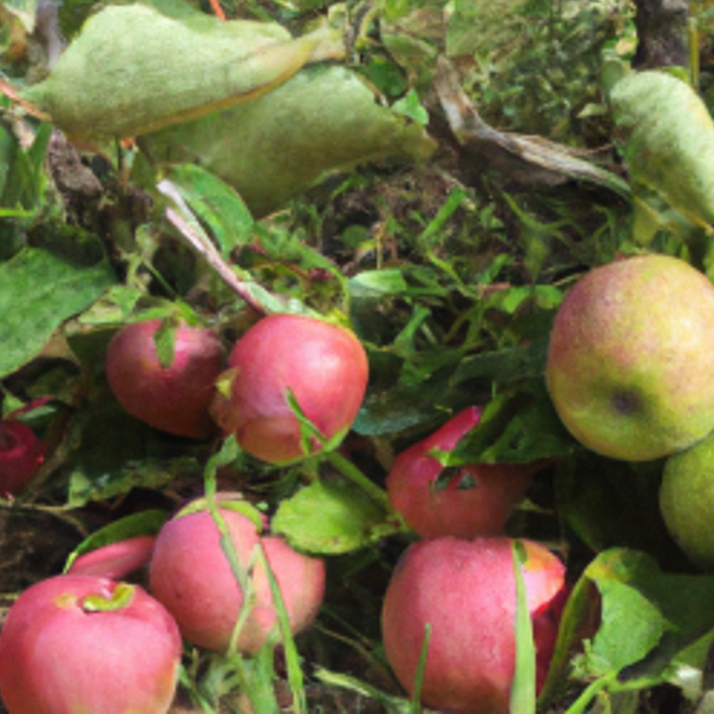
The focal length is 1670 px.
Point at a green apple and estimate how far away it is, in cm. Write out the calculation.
Position in the image: (643, 358)
Edges: (611, 456), (678, 260)
Span in pixels = sqrt((678 - 611)^2 + (456 - 260)^2) = 207 px
True span ≈ 7.1 cm
Distance = focal length * true span / span in pixels = 1670 * 7.1 / 207 = 57.3 cm
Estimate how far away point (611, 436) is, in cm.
58.1
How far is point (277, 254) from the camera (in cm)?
68.4
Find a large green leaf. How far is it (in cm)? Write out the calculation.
Position in the image: (292, 136)
Edges: (139, 168), (418, 125)
Span in pixels = sqrt((418 - 139)^2 + (168 - 125)^2) = 282 px
True span ≈ 11.4 cm
Distance = focal length * true span / span in pixels = 1670 * 11.4 / 282 = 67.5 cm
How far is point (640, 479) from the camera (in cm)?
63.2
